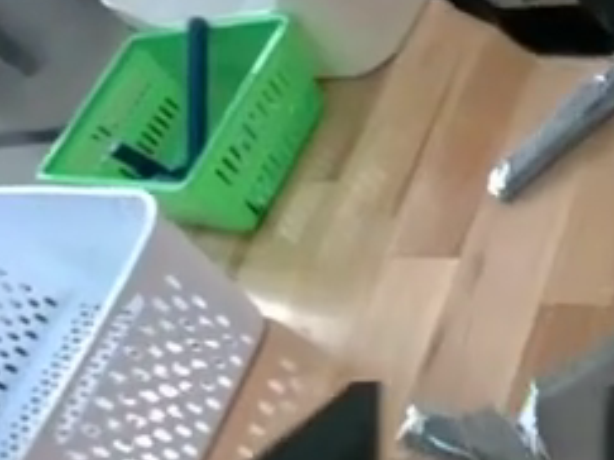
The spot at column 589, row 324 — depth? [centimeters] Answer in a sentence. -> The spot at column 589, row 324 appears at a camera distance of 28.5 cm.
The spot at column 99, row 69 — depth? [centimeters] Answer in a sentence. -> The spot at column 99, row 69 appears at a camera distance of 320.8 cm.
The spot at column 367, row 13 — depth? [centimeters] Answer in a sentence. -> The spot at column 367, row 13 appears at a camera distance of 44.1 cm.
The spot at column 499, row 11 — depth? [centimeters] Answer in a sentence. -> The spot at column 499, row 11 appears at a camera distance of 20.4 cm.
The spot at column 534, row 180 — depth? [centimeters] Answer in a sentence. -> The spot at column 534, row 180 appears at a camera distance of 34.3 cm.
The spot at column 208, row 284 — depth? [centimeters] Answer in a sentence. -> The spot at column 208, row 284 appears at a camera distance of 35.9 cm.
